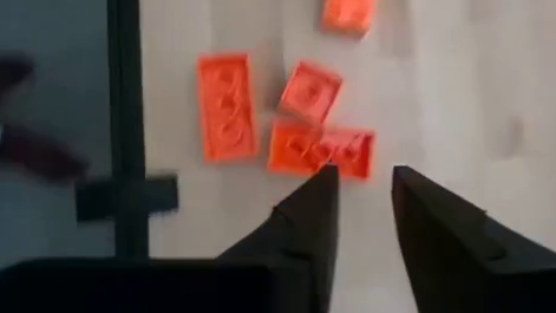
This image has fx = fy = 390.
How far ahead, along the approach direction, is the dark frame bar at (120,75) from the gripper fingers? I need it in centimeters. Roughly is fine. Leave out the unit.
14
teleop check: sideways distance from claw to the dark frame bar at (120,75)? I need it in centimeters. Roughly is fine.
left by 15
